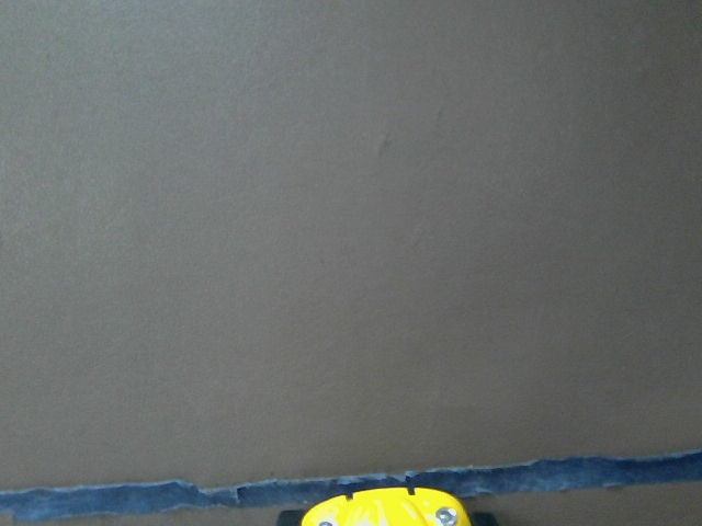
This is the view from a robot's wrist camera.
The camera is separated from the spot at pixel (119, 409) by 156 mm.
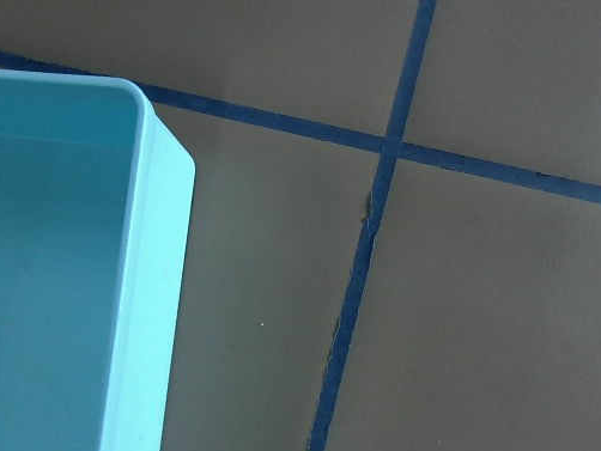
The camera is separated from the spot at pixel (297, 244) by 334 mm.
